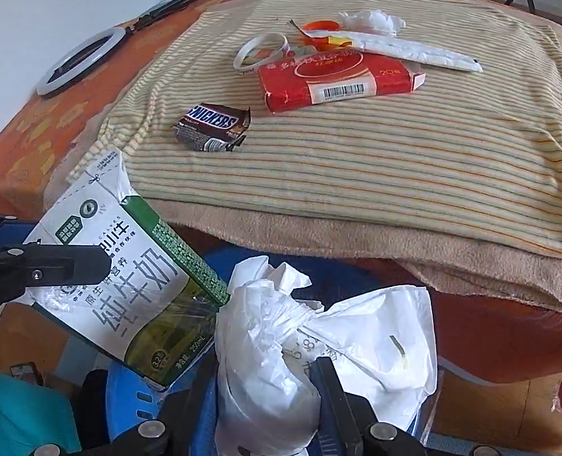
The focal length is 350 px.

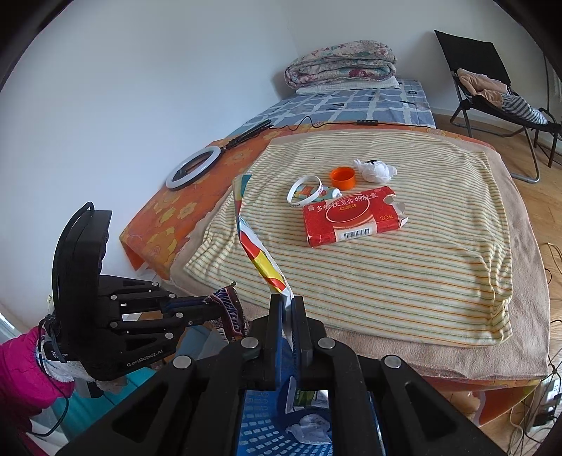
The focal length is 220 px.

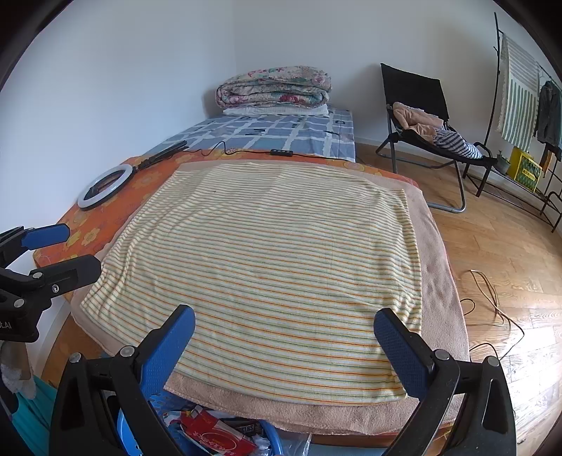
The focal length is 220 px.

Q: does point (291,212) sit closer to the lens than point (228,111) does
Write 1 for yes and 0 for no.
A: 1
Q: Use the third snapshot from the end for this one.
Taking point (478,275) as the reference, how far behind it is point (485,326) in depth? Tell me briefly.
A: Estimated 3.8 cm.
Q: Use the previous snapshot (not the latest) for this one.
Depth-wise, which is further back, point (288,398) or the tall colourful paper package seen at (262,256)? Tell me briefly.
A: My answer is point (288,398).
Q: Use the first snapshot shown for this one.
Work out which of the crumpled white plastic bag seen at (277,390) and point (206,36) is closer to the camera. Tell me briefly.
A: It's the crumpled white plastic bag seen at (277,390).
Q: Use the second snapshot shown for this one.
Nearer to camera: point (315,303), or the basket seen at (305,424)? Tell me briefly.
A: Going with point (315,303).
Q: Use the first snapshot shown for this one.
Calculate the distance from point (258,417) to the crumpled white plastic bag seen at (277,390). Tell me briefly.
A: Approximately 1.0 cm.
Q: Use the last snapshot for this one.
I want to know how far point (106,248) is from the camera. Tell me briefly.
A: I'd say 33.8 cm.
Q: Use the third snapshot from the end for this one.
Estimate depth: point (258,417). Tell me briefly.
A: Close to 9.3 cm.
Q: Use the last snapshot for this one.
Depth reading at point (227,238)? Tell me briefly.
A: Roughly 34.7 cm from the viewpoint.
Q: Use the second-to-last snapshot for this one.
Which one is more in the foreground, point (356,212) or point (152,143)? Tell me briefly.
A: Point (356,212) is in front.
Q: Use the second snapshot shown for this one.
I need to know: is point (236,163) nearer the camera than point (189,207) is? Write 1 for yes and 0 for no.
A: 0
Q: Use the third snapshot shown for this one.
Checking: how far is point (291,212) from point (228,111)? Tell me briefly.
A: I get 121.0 cm.
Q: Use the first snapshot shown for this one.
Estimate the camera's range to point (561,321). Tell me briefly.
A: Looks like 17.1 cm.
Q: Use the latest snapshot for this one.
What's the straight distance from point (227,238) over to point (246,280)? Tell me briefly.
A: That's roughly 9.1 cm.
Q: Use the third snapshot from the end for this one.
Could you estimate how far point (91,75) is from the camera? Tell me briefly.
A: Approximately 59.2 cm.
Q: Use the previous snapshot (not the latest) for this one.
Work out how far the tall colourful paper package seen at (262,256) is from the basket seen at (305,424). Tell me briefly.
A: Straight line: 43.5 cm.
